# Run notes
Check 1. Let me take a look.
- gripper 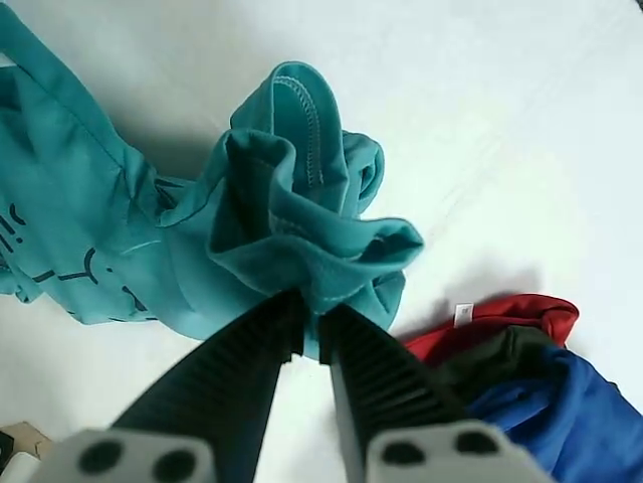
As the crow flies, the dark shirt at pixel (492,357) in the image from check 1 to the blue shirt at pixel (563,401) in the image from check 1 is 4.4 cm.
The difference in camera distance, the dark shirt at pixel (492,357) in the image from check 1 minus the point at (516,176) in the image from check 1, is -4.9 cm.
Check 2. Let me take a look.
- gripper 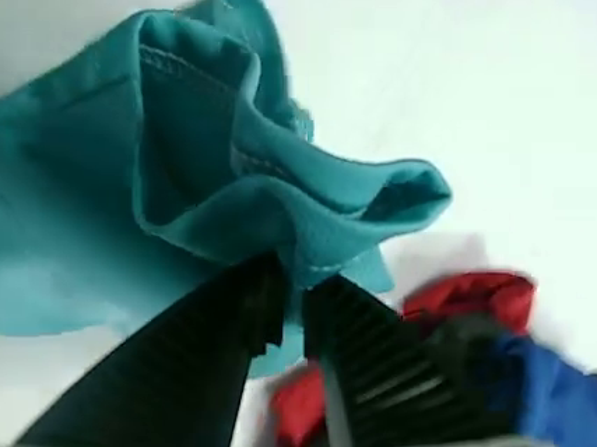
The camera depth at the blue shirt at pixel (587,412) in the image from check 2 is 28.2 cm.
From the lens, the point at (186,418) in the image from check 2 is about 9.0 cm away.
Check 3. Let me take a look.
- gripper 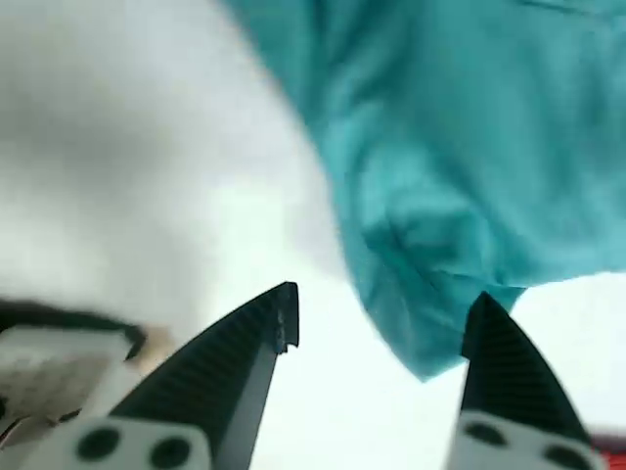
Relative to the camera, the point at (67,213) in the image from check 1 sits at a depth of 23.4 cm.
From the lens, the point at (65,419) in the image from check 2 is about 8.9 cm away.
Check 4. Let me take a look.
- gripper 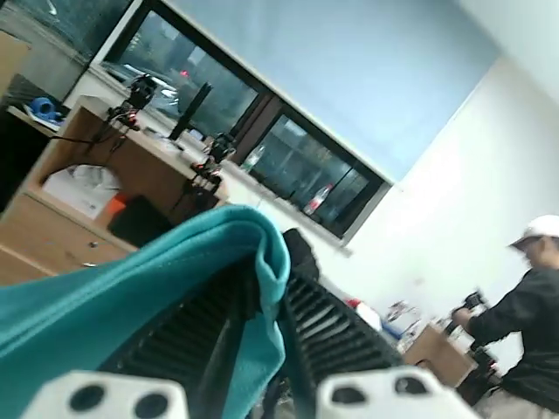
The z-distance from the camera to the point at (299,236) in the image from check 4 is 221.8 cm.
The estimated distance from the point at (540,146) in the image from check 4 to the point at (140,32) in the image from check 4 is 248.2 cm.
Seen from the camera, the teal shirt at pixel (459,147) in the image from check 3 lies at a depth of 17.4 cm.
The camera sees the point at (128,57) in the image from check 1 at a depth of 25.7 cm.
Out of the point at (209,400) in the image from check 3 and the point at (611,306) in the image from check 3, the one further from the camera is the point at (611,306) in the image from check 3.
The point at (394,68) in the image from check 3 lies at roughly 16.2 cm from the camera.
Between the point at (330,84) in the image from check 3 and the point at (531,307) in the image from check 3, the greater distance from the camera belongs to the point at (531,307) in the image from check 3.
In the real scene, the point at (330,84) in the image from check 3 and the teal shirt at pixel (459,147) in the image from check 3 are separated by 5.6 cm, point to point.
